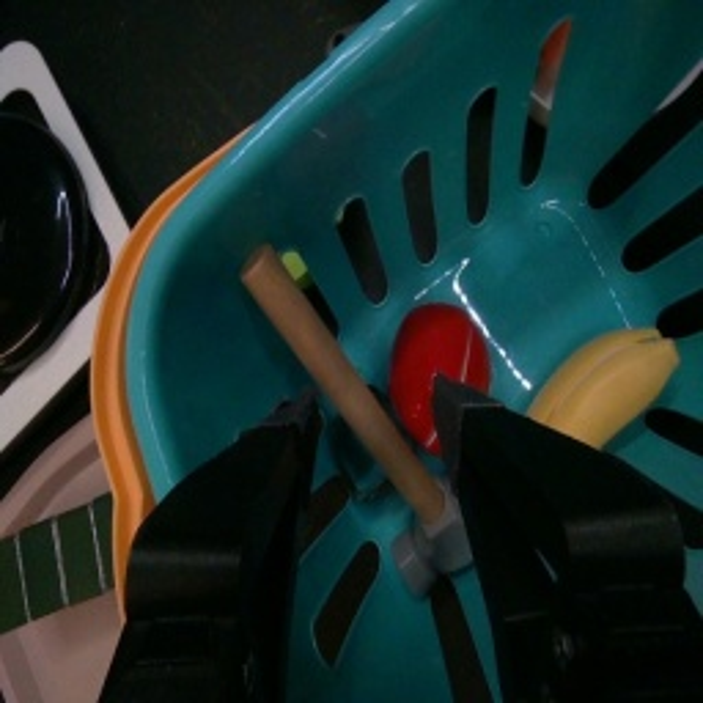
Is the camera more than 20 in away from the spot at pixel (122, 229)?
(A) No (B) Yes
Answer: A
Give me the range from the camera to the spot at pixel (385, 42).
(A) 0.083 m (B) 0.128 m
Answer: B
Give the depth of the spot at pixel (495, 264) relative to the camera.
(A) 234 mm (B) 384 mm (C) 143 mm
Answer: A
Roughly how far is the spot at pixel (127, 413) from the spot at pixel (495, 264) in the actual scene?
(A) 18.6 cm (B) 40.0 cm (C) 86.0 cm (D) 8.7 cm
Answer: A
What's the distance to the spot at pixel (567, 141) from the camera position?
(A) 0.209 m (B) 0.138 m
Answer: A
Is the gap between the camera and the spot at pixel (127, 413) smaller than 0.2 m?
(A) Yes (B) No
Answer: A
